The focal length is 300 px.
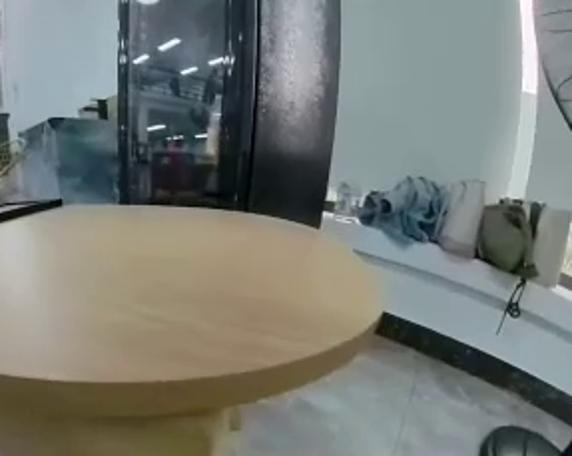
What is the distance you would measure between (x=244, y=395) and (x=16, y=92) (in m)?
3.685

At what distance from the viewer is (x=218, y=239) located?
0.300m

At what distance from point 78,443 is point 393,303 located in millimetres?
1248

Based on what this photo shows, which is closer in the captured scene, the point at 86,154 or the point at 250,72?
the point at 250,72

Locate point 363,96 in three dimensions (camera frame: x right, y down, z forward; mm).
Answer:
(346, -561, 1408)

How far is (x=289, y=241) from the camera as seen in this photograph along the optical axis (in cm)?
33.6

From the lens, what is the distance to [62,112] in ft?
6.554

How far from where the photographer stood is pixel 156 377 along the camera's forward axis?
8.0cm

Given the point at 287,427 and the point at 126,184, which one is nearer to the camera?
the point at 287,427

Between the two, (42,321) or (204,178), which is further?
(204,178)

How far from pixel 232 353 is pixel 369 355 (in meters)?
1.070

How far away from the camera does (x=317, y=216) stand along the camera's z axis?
2.909ft

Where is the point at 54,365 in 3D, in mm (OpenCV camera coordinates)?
(-75, 42, 72)

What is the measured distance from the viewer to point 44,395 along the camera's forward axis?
6.4 centimetres

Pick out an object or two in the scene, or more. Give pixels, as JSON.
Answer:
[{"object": "black glass-door cabinet", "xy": [222, 70]}]

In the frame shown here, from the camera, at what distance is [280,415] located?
64.5 cm

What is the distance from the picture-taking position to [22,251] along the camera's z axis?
0.644 feet

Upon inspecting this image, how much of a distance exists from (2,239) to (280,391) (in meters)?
0.325
